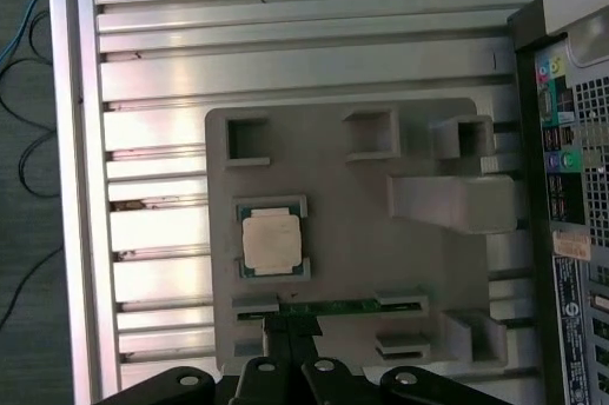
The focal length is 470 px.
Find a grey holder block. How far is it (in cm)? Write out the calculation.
Pixel: (468, 205)
Edge pixels: (452, 177), (452, 230)
Apparent span = 230 − 177 = 53 px
Physical span ≈ 2.7 cm
Distance from the camera = focal length × physical span ÷ apparent span = 470 × 2.7 ÷ 53 = 23.9 cm
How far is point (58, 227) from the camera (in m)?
1.177
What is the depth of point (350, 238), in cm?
36.5
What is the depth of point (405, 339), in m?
0.355
